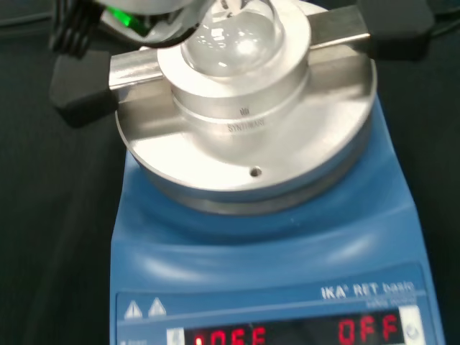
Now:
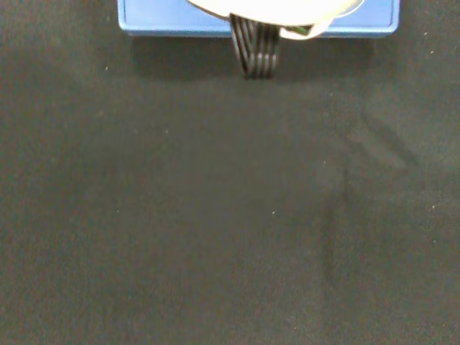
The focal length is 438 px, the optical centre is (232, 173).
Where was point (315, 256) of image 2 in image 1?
out of view
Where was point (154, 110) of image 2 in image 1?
out of view
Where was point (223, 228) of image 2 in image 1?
out of view
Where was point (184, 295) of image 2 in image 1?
out of view
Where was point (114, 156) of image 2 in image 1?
out of view
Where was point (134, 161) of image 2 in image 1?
out of view
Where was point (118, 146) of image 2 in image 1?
out of view
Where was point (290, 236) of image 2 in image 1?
out of view
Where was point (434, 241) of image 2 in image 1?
out of view
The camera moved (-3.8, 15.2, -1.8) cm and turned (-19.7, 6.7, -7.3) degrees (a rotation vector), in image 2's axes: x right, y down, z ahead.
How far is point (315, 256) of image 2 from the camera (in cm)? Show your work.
Same point in image 1: out of view, so can't triangulate
Depth by eye ≈ 24.6 cm
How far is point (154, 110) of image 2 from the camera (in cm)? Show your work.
Same point in image 1: out of view, so can't triangulate
Depth by eye ≈ 26.4 cm
